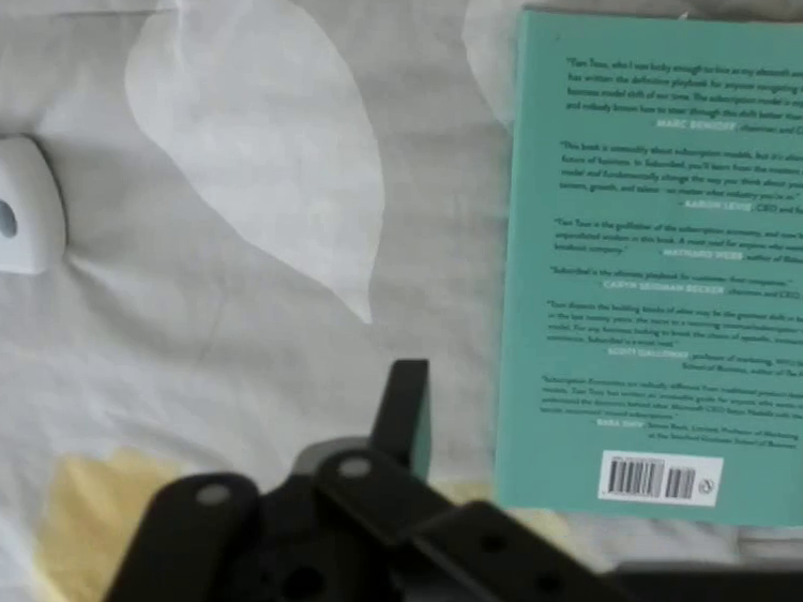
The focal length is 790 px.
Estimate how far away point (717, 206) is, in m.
0.340
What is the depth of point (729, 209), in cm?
34.0
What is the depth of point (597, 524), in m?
0.415
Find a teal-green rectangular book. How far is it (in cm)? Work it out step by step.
Pixel: (695, 272)
Edges: (699, 521), (726, 22)
Size in pixels = sqrt((726 - 699)^2 + (521 - 22)^2) = 500 px
Physical size: about 24.0 cm
Depth = focal length * physical size / size in pixels = 790 * 24.0 / 500 = 37.9 cm
